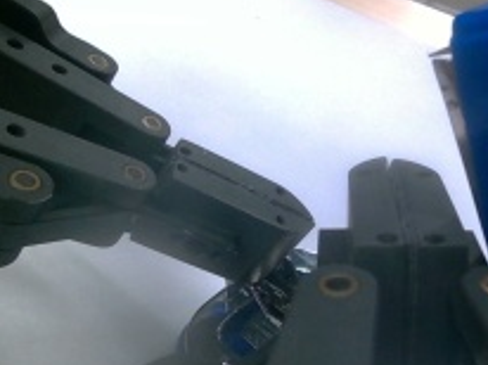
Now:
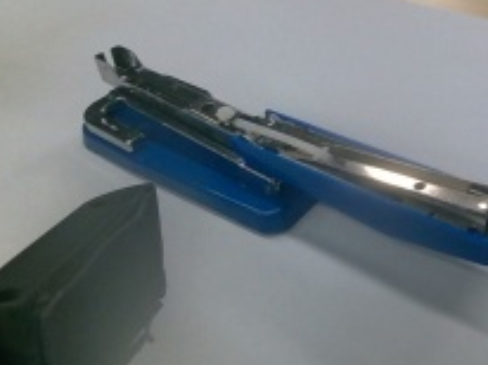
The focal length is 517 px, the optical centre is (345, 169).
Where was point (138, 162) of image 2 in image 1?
out of view
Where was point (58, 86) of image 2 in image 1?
hidden
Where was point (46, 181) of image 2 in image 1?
out of view
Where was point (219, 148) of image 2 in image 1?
out of view
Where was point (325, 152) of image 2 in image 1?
out of view
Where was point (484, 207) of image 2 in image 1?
out of view
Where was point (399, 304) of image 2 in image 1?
out of view
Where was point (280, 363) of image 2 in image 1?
out of view
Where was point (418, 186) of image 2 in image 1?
out of view
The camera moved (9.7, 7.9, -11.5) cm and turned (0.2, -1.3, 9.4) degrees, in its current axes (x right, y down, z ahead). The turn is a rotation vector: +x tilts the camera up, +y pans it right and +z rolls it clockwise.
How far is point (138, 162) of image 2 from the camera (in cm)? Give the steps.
Same point in image 1: out of view, so can't triangulate
Depth by eye ≈ 23.7 cm
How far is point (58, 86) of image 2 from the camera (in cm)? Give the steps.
Same point in image 1: hidden, so can't triangulate
Depth by eye ≈ 31.2 cm
